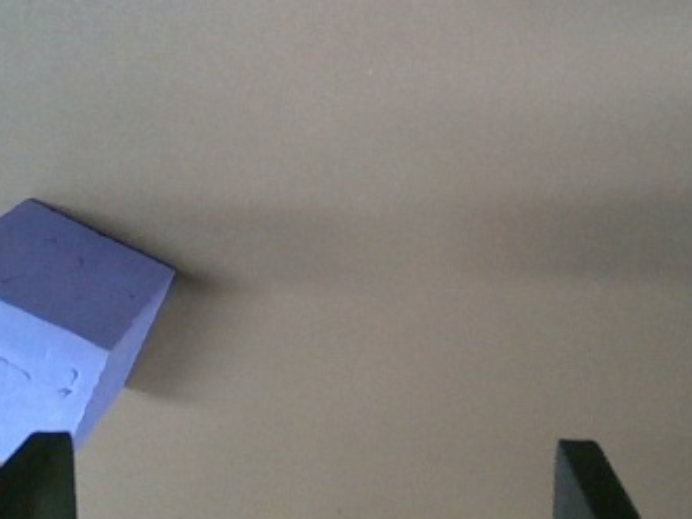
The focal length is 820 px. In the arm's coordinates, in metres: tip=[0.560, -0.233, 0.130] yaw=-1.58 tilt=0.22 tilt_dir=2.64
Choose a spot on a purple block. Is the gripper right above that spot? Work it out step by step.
Purple block: pixel (30, 328)
Going straight down, the gripper lands at: (378, 240)
Offset right in the picture ≈ -0.102 m
Offset up in the picture ≈ -0.009 m
Picture right, in the arm's axes = (cos(yaw), sin(yaw)) = (cos(-1.58), sin(-1.58)) = (-0.009, -1.000)
Picture up, in the arm's axes = (-sin(yaw), cos(yaw)) = (1.000, -0.009)
Move = offset right × picture right + offset up × picture up = -0.102 × (-0.009, -1.000) + (-0.009) × (1.000, -0.009) = (-0.008, 0.102) m
New position = tip + move = (0.560, -0.233) + (-0.008, 0.102) = (0.552, -0.131) m
Distance to move = √((-0.008)² + 0.102²) = 0.102 m
Lined up (within 0.02 m)? 0.102 ≥ 0.02, so no
